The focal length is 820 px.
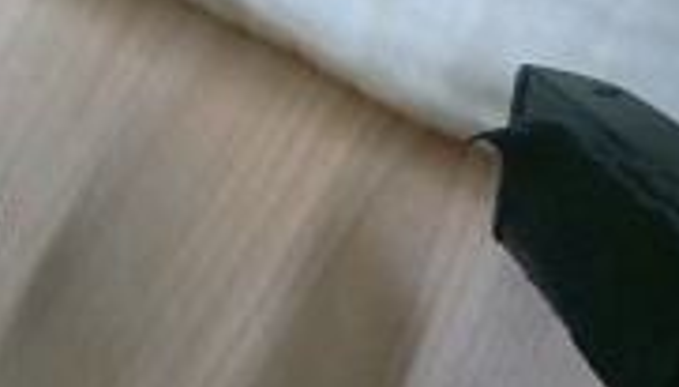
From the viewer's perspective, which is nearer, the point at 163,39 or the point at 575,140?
the point at 575,140

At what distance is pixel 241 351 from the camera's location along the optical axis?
0.384 feet

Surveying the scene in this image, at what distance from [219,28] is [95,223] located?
1.49 inches

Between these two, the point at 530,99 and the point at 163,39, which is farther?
the point at 163,39

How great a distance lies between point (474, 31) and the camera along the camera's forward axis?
122 millimetres

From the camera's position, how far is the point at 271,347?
0.388 ft

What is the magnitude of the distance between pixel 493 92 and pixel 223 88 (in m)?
0.040

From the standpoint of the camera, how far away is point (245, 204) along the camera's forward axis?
123 millimetres

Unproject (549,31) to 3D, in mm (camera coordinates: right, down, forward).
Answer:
(30, -24, 125)

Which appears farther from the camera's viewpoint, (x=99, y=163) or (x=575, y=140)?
(x=99, y=163)

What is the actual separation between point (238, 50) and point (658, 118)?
0.065m

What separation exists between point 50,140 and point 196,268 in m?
0.030

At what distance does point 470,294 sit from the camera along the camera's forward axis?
5.01 inches

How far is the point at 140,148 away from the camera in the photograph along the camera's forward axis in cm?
12.2

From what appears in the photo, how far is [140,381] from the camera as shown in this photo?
0.370 ft

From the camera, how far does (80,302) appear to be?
4.46 inches

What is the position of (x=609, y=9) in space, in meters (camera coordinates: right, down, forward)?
(0.039, -0.027, 0.128)

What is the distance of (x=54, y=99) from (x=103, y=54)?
0.035 ft

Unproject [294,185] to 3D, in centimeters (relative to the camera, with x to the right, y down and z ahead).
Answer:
(-0.7, -0.1, 12.6)

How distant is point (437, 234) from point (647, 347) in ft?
0.168

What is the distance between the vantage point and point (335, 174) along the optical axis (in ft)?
0.419
